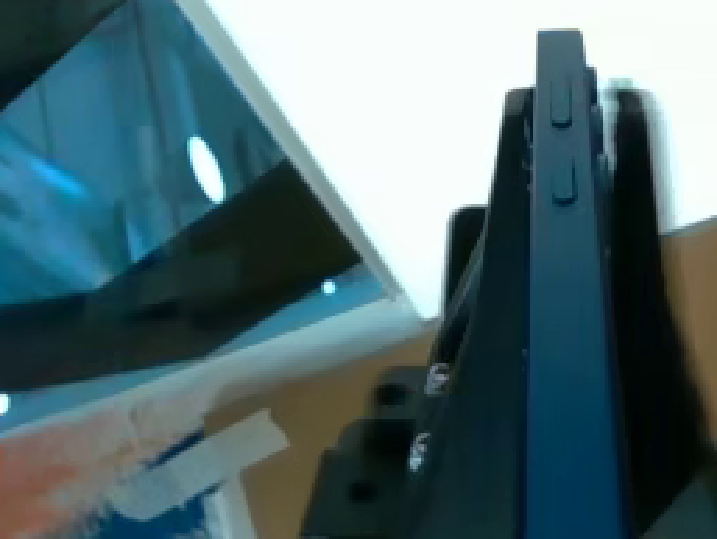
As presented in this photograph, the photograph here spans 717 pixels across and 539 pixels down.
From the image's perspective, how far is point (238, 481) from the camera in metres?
0.918

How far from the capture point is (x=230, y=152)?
0.711 meters

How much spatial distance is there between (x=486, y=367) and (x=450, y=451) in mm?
15

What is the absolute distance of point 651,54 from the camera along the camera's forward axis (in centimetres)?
64.5

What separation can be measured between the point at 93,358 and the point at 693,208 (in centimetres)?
62.2

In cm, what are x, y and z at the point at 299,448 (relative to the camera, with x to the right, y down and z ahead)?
(-5.3, 17.6, 91.7)

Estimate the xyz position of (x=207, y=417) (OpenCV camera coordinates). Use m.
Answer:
(-0.145, 0.149, 0.954)

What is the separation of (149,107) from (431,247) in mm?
287

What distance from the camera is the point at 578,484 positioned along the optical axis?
0.079 metres

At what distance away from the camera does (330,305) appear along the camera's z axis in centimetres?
95.6

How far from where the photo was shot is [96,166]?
2.346 ft

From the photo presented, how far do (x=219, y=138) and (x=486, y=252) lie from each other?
22.85 inches

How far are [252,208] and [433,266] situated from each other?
0.618ft

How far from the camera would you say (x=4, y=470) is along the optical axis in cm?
98.4

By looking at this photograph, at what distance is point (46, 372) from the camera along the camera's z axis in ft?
3.262

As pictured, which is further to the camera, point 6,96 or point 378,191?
point 378,191

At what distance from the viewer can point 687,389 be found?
132 millimetres

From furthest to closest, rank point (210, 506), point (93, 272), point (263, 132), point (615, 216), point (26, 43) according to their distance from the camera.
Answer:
point (210, 506) → point (93, 272) → point (263, 132) → point (26, 43) → point (615, 216)

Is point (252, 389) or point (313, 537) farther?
point (252, 389)

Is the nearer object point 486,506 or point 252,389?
point 486,506

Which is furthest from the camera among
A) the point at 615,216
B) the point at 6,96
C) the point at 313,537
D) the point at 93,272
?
the point at 93,272

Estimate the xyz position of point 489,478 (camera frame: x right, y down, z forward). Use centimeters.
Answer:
(2.0, 3.3, 13.9)

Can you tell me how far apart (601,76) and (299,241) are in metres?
0.321
